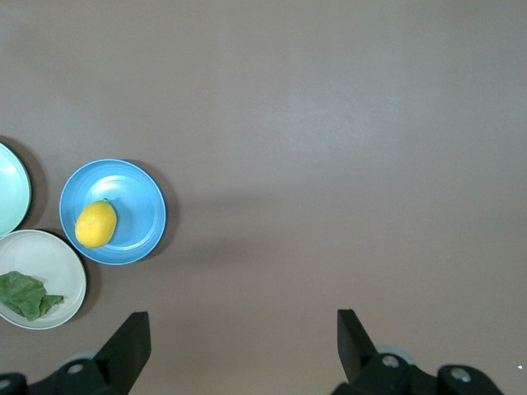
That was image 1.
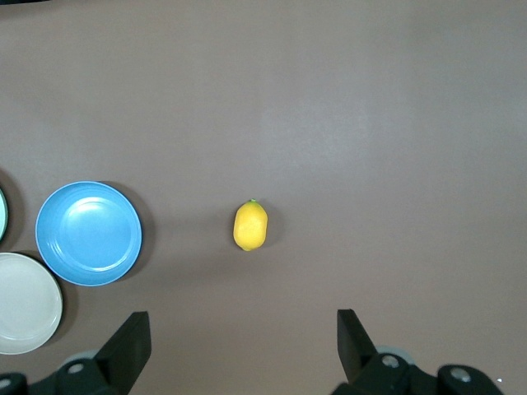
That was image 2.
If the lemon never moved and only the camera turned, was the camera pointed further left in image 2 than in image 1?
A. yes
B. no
A

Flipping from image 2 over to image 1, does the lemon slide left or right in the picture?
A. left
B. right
A

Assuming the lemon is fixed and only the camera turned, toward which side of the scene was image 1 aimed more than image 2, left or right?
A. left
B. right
B

